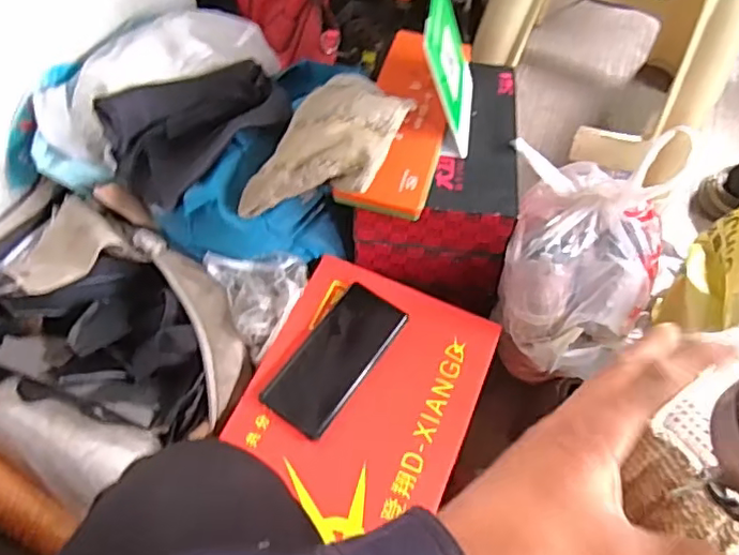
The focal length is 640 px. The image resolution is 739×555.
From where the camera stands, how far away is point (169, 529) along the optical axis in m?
0.309

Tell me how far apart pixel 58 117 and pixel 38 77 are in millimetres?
57

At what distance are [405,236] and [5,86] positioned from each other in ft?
1.410

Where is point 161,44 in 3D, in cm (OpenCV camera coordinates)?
(-23.1, -26.1, 71.0)

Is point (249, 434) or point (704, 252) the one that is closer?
point (249, 434)

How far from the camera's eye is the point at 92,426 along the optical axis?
0.606 metres

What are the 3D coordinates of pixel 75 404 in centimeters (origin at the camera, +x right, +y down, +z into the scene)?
(-26.3, 11.2, 60.5)

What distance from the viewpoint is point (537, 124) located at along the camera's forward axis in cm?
95.1

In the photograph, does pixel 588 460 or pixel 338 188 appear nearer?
pixel 588 460

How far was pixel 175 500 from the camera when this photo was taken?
1.062 ft

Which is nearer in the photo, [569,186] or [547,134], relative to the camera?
[569,186]

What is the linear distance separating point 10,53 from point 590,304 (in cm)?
63.3

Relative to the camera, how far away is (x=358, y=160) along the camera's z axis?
58.3 cm

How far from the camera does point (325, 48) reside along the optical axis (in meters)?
0.828

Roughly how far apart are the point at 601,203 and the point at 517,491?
0.448 metres

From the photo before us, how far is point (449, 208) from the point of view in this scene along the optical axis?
628 mm

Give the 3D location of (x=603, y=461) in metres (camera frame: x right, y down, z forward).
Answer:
(0.104, 0.081, 0.282)

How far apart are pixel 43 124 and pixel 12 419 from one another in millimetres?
290

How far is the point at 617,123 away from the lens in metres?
0.982

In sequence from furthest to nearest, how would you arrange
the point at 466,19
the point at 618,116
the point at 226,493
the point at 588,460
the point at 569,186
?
1. the point at 618,116
2. the point at 466,19
3. the point at 569,186
4. the point at 226,493
5. the point at 588,460

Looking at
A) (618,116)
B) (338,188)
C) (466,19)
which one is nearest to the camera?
(338,188)

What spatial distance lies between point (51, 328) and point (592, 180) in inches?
22.91

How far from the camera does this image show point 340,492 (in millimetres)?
609
